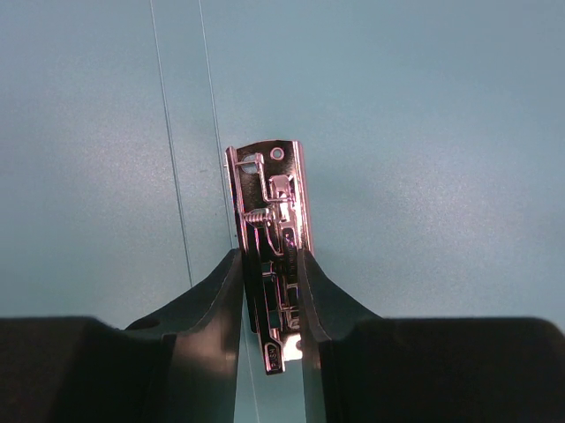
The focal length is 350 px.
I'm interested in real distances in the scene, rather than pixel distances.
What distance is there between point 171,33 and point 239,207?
0.268ft

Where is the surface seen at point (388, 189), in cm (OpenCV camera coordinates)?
(4.6, -1.0, 15.3)

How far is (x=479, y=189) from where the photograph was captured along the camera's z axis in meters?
0.15

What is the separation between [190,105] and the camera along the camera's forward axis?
152mm

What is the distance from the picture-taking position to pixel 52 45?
15.0cm

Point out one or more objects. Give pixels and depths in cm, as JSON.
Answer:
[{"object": "metal clip", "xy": [274, 194], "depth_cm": 14.6}]

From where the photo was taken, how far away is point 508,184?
0.15 m

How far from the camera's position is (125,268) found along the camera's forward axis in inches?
6.20

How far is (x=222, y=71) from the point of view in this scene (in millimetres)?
150

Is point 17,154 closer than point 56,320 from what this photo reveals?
No

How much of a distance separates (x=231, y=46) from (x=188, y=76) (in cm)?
2.3

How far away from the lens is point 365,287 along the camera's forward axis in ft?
0.51

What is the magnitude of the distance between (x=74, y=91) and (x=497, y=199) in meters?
0.19

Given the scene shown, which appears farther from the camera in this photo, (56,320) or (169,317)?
(169,317)

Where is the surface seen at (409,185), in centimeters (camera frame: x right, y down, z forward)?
(5.5, -1.2, 15.3)

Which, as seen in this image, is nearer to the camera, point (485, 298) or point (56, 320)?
point (56, 320)

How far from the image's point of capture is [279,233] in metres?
0.15
